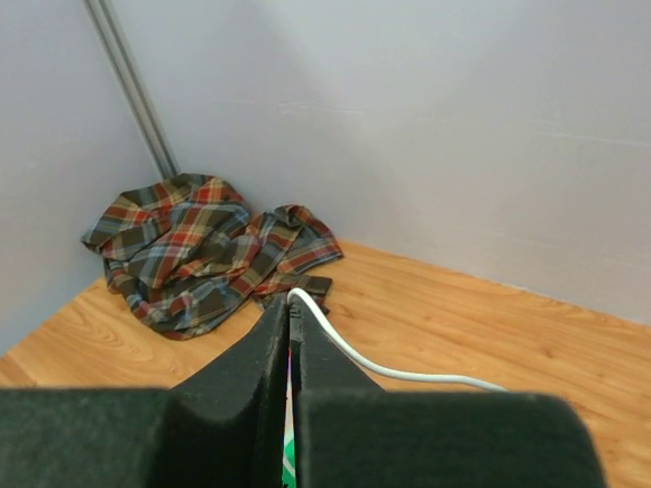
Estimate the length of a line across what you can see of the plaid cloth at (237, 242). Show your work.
Actual size ≈ 36.9 cm
Opposite edges: (106, 277), (317, 221)
Size in the image = √((317 - 106)² + (277 - 221)²) = 218 px
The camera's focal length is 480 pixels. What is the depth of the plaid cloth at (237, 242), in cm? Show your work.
Depth = focal length × actual size / size in the image = 480 × 36.9 / 218 = 81.2 cm
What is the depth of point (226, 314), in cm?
70.7
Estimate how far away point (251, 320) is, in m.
0.70
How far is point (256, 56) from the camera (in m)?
0.66
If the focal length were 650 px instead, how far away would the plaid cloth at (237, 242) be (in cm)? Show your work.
Depth = focal length × actual size / size in the image = 650 × 36.9 / 218 = 110.0 cm
